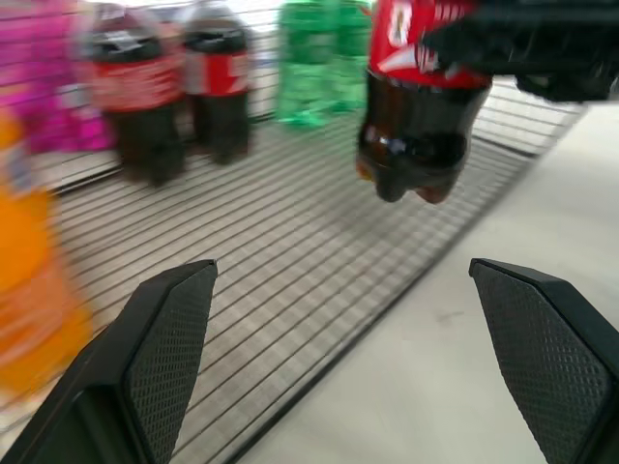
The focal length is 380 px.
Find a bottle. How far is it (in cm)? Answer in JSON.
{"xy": [422, 110], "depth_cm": 17.6}
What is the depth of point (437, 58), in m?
0.156
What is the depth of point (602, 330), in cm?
6.6
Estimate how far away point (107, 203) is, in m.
0.298
